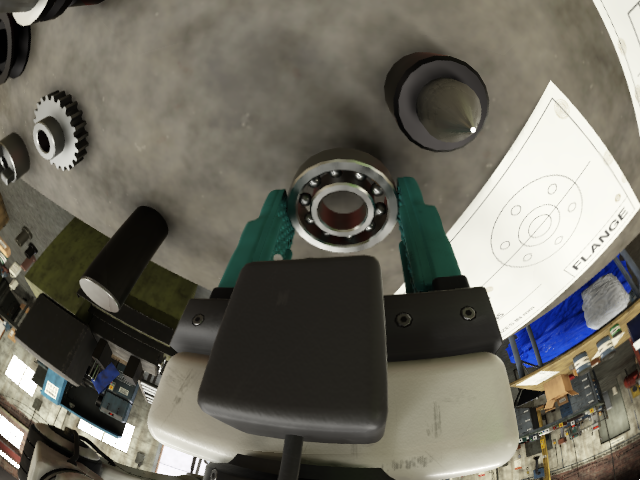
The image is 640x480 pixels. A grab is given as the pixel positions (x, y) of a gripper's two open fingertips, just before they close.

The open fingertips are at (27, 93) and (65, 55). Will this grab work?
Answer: No

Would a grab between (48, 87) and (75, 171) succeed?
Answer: Yes

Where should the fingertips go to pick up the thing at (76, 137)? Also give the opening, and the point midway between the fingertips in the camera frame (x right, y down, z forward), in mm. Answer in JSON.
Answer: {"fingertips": [[47, 86], [79, 171]], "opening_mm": 90, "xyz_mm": [-230, -98, 150]}

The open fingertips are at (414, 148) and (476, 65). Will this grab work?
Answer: Yes

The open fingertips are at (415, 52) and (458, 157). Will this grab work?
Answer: Yes

